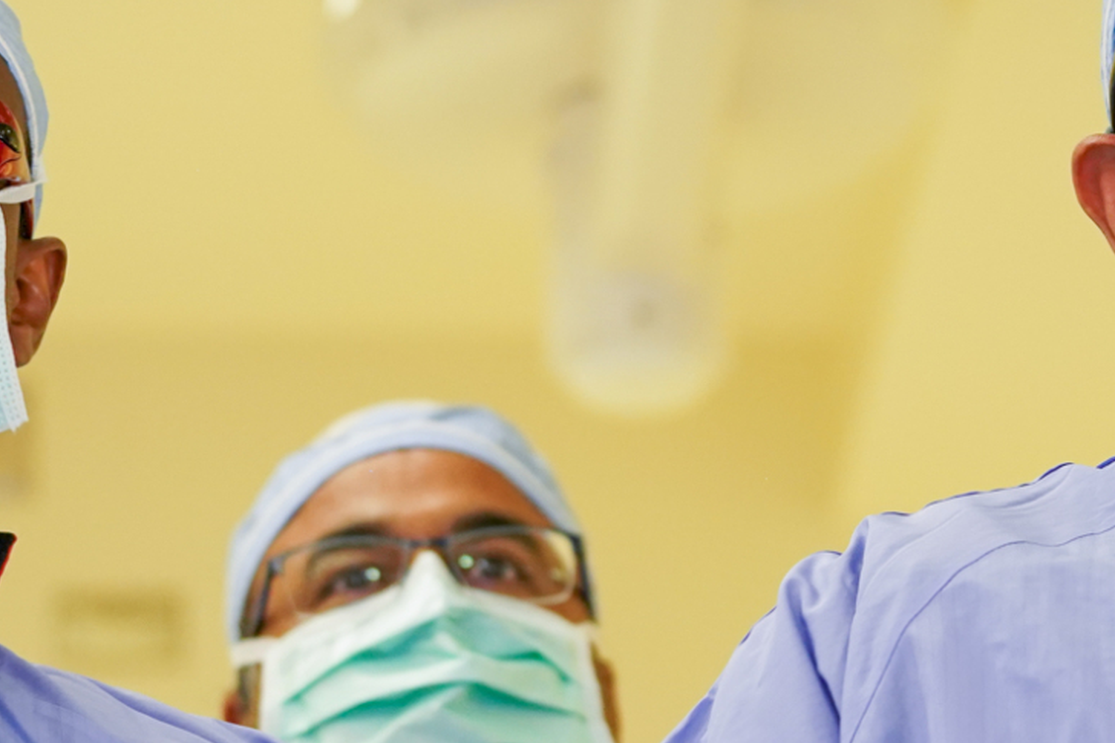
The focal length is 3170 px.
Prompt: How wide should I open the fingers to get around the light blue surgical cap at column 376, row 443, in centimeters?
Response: 15.9cm

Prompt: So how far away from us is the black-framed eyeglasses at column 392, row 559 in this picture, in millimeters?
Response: 1592mm

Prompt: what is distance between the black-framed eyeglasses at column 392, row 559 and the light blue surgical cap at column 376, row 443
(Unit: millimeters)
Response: 92mm

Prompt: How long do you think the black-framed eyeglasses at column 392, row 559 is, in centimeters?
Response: 16.5cm

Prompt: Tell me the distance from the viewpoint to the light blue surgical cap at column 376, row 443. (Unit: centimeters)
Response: 166.0cm

